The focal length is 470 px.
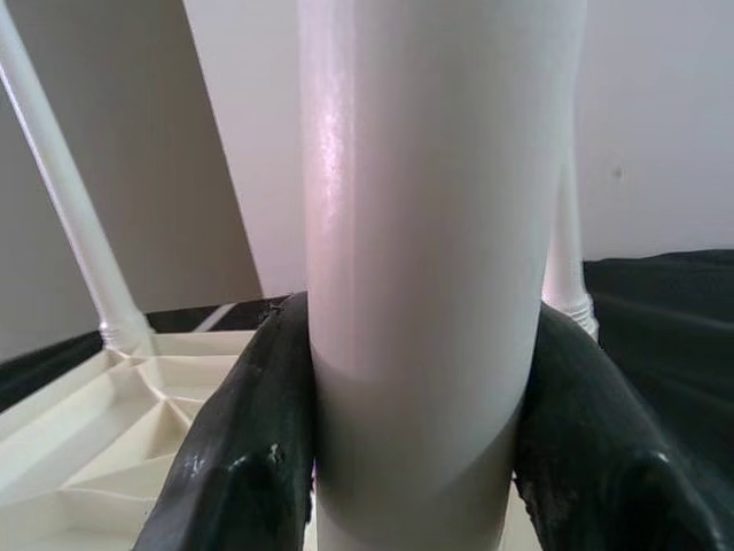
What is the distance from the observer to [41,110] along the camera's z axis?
40.3cm

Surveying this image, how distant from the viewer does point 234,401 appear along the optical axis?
0.060m

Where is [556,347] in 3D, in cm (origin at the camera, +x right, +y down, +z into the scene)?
(2.8, 1.2, 6.8)

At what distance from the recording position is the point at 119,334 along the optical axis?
0.455 m

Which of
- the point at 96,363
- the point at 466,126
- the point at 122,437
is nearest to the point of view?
the point at 466,126

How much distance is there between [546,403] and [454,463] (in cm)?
1.5

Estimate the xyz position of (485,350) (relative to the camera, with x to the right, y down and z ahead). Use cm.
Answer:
(1.5, 1.1, 6.0)

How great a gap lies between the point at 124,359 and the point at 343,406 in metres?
0.464

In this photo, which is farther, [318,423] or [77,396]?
[77,396]

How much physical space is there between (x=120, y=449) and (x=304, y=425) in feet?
1.064

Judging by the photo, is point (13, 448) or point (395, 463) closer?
point (395, 463)

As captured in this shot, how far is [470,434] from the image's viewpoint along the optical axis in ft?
0.209

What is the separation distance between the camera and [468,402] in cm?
6.2

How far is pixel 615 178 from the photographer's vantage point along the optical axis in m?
0.503

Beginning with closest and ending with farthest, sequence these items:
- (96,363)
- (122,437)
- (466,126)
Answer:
(466,126) → (122,437) → (96,363)

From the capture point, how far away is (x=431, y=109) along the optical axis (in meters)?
0.054

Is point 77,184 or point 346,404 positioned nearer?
point 346,404

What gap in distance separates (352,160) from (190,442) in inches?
1.67

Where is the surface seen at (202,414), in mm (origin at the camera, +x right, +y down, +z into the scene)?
(-22, 20, 62)

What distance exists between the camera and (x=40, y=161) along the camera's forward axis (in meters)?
0.403

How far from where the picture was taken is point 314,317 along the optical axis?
0.068 meters

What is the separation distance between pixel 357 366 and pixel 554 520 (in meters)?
0.033

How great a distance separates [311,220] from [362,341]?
0.060 feet
